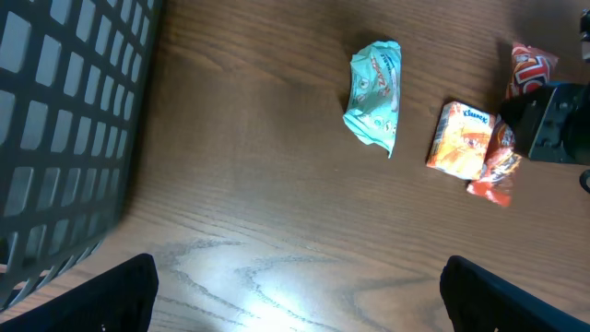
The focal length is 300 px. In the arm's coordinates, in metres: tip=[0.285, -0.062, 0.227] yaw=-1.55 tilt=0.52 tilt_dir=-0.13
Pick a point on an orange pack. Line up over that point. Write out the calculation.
Orange pack: pixel (465, 140)
Going straight down, the gripper lands at: (277, 210)
Error right in the image ≈ 0.198 m
Error up in the image ≈ 0.076 m
Image right, in the arm's axes = (cos(yaw), sin(yaw)) = (cos(-1.55), sin(-1.55)) = (0.021, -1.000)
Image up, in the arm's axes = (-sin(yaw), cos(yaw)) = (1.000, 0.021)
Move = error right · image right + error up · image up = 0.198 · (0.021, -1.000) + 0.076 · (1.000, 0.021) = (0.080, -0.196) m
Target = tip + move = (0.285, -0.062) + (0.080, -0.196) = (0.365, -0.258) m
Length of the move = √(0.080² + (-0.196)²) = 0.212 m
Lined up already (within 0.02 m)? 0.212 ≥ 0.02, so no
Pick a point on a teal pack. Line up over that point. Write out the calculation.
Teal pack: pixel (375, 92)
Going straight down, the gripper lands at: (277, 210)
Error right in the image ≈ 0.098 m
Error up in the image ≈ 0.122 m
Image right, in the arm's axes = (cos(yaw), sin(yaw)) = (cos(-1.55), sin(-1.55)) = (0.021, -1.000)
Image up, in the arm's axes = (-sin(yaw), cos(yaw)) = (1.000, 0.021)
Move = error right · image right + error up · image up = 0.098 · (0.021, -1.000) + 0.122 · (1.000, 0.021) = (0.124, -0.095) m
Target = tip + move = (0.285, -0.062) + (0.124, -0.095) = (0.409, -0.157) m
Length of the move = √(0.124² + (-0.095)²) = 0.156 m
Lined up already (within 0.02 m)? 0.156 ≥ 0.02, so no
